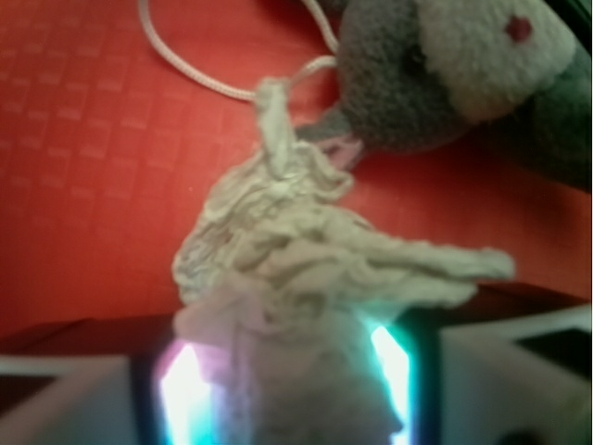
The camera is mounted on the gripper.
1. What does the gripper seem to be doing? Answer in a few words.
Holding a crumpled pale cloth
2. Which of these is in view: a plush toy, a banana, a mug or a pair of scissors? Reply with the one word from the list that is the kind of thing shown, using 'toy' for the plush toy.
toy
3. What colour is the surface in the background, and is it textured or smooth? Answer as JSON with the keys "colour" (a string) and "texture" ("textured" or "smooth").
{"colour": "red", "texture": "textured"}
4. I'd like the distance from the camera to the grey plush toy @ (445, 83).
about 4.1 centimetres
